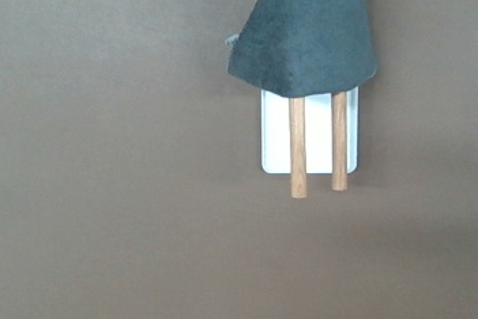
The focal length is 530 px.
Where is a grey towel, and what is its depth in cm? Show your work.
Pixel: (301, 45)
Edges: (246, 22), (365, 4)
Apparent size = sqrt((365 - 246)^2 + (22 - 4)^2) = 120 px
Actual size ≈ 10.6 cm
Depth = focal length * actual size / apparent size = 530 * 10.6 / 120 = 46.8 cm
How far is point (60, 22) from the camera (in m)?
0.58
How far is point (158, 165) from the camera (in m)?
0.60
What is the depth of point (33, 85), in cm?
59.1
